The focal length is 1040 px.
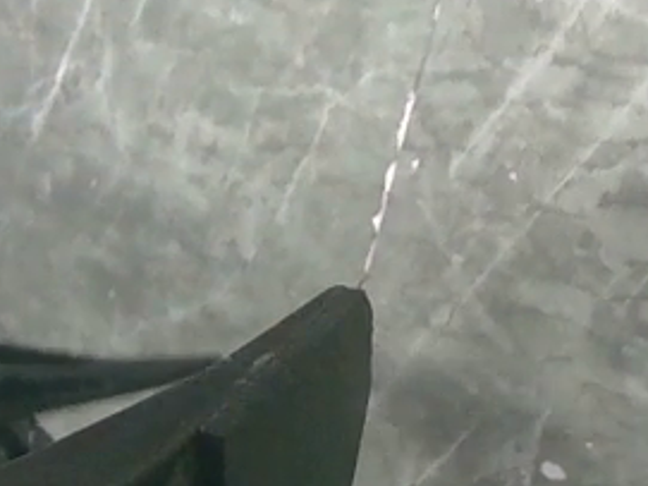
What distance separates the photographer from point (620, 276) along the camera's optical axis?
10.26 inches

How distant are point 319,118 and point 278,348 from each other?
8.88 inches

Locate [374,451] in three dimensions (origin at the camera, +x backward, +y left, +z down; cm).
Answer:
(-33.7, -1.7, 6.5)

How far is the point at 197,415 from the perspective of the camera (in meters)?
0.101

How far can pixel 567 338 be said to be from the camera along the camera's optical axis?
276 millimetres

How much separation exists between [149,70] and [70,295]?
0.108 m

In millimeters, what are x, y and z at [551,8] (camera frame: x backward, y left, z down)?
(-268, -60, -62)

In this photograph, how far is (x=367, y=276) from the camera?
331 millimetres

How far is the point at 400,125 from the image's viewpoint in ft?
1.029

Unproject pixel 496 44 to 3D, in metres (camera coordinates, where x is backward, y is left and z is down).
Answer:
(-0.283, -0.047, -0.055)

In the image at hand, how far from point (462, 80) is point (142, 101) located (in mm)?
158

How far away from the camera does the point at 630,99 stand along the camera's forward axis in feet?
0.828

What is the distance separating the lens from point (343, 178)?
334 millimetres

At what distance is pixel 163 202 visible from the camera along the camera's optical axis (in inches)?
16.05

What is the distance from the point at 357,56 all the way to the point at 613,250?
0.353 feet

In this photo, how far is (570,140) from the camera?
0.268m

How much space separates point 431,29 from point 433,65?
0.41 inches
